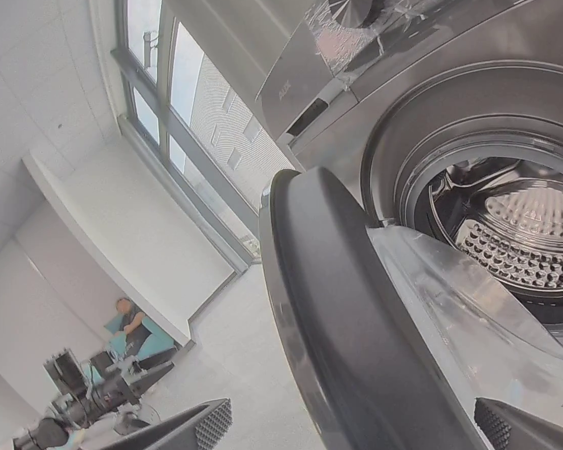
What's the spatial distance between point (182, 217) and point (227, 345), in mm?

2332 millimeters.

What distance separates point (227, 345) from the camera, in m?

2.12 meters.

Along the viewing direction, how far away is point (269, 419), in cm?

99 centimeters.

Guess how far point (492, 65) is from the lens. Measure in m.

0.15 meters.

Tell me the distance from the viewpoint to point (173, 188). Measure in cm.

382 centimeters.

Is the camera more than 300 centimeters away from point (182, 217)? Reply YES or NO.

YES.

